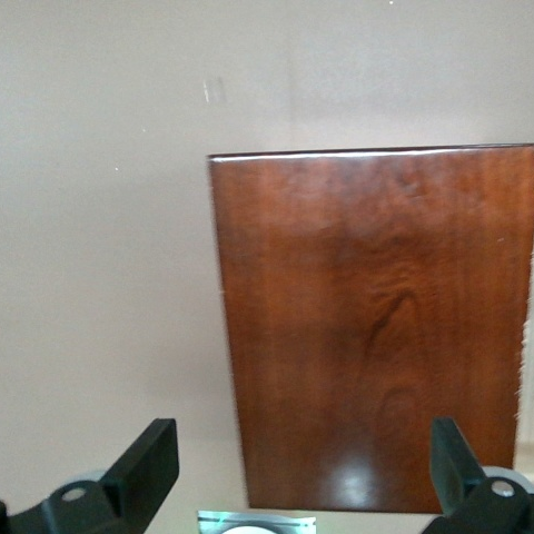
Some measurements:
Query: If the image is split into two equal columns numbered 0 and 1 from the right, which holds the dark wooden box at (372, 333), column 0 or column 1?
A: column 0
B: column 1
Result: A
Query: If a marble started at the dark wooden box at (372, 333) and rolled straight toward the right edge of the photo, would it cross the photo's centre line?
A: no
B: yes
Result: A
